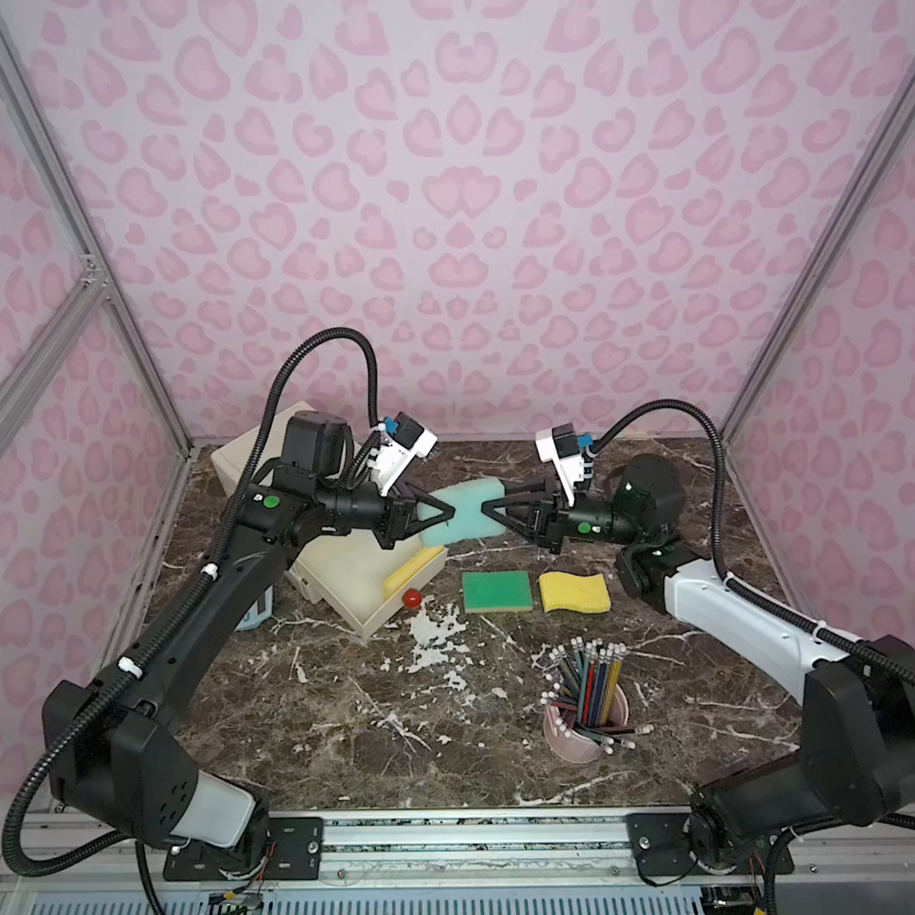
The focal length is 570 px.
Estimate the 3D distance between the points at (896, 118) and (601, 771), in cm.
99.1
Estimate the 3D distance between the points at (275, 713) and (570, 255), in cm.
88.5
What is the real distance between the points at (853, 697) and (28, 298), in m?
1.062
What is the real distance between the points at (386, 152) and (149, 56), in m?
0.330
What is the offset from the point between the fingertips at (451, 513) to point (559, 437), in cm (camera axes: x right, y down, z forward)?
12.2, -9.1, -5.9
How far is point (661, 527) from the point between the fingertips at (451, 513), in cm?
24.6
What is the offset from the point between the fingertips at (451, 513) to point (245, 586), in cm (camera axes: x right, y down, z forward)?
-19.1, 5.5, -21.0
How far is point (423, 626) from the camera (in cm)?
95.4
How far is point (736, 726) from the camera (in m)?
0.850
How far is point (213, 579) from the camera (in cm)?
49.6
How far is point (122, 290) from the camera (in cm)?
99.2
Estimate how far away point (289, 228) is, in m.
0.930
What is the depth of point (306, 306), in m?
1.034
